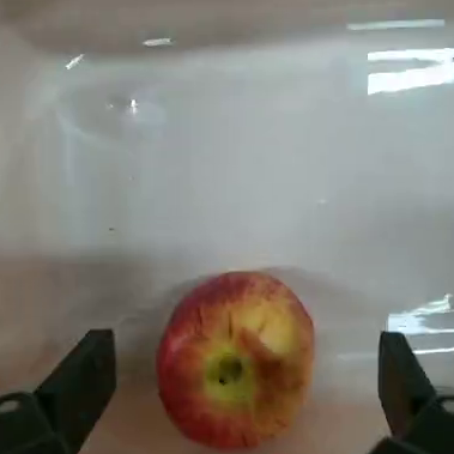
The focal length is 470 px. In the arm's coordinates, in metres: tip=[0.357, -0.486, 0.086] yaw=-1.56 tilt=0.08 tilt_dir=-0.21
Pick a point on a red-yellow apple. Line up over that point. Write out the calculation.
Red-yellow apple: at (236, 352)
Going straight down, the gripper lands at: (252, 314)
Gap right in the picture ≈ -0.006 m
Gap up in the picture ≈ -0.013 m
Picture right, in the arm's axes = (cos(yaw), sin(yaw)) = (cos(-1.56), sin(-1.56)) = (0.011, -1.000)
Picture up, in the arm's axes = (-sin(yaw), cos(yaw)) = (1.000, 0.011)
Move = gap right × picture right + gap up × picture up = -0.006 × (0.011, -1.000) + (-0.013) × (1.000, 0.011) = (-0.013, 0.006) m
Goal = tip + move = (0.357, -0.486) + (-0.013, 0.006) = (0.344, -0.480) m
Length of the move = √((-0.013)² + 0.006²) = 0.014 m
Lined up before moving (within 0.02 m)? 0.014 < 0.02, so yes
